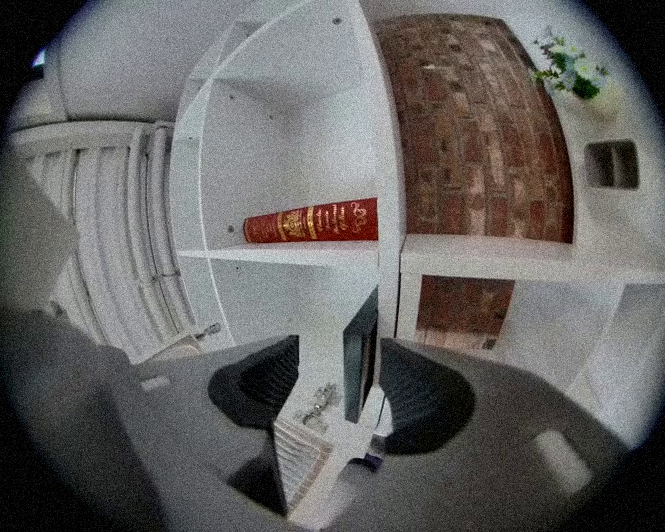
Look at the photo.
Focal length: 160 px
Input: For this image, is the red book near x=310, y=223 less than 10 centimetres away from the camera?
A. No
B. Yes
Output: A.
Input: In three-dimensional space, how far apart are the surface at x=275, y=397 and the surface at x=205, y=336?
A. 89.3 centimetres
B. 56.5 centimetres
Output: B.
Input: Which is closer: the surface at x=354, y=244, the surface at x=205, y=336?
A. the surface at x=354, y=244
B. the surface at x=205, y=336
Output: A.
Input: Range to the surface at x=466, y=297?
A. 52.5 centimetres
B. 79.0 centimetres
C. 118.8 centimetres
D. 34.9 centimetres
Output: D.
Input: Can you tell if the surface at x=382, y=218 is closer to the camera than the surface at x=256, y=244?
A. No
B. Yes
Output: B.
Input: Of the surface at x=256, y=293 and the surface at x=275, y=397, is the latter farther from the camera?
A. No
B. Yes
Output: A.
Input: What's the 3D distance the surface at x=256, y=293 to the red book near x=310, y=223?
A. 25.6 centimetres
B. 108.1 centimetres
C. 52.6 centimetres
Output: A.
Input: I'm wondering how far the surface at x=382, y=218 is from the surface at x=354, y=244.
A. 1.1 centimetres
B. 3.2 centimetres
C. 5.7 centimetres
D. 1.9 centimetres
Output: C.
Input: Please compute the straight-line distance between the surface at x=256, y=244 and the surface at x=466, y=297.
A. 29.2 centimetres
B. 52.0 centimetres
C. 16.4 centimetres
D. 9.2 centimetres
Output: B.
